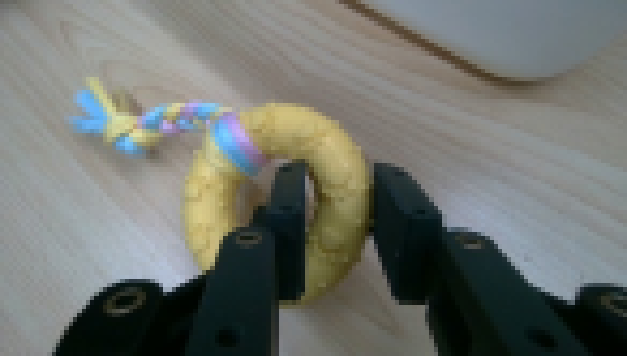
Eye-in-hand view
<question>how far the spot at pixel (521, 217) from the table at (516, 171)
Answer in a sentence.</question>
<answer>Measured in 3D, the distance from the spot at pixel (521, 217) to the table at (516, 171) is 0.021 metres.</answer>
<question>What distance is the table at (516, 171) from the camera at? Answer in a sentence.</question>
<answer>The table at (516, 171) sits 0.141 metres from the camera.</answer>
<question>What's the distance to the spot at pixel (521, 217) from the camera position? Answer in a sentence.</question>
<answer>The camera is separated from the spot at pixel (521, 217) by 0.134 metres.</answer>
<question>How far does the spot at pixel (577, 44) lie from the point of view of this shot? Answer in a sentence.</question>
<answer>The camera sees the spot at pixel (577, 44) at a depth of 0.123 metres.</answer>
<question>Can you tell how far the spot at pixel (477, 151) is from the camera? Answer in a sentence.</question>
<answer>From the lens, the spot at pixel (477, 151) is about 0.146 metres away.</answer>
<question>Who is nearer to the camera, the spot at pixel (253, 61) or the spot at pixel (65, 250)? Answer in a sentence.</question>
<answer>The spot at pixel (253, 61) and the spot at pixel (65, 250) differ in depth, and the closer of them is the spot at pixel (65, 250).</answer>
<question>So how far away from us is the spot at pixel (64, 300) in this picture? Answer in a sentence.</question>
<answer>The depth of the spot at pixel (64, 300) is 0.134 metres.</answer>
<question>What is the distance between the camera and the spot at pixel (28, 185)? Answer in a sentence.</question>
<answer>The spot at pixel (28, 185) has a depth from the camera of 0.156 metres.</answer>
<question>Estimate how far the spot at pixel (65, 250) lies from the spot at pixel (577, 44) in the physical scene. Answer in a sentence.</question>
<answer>The spot at pixel (577, 44) and the spot at pixel (65, 250) are 0.229 metres apart.</answer>
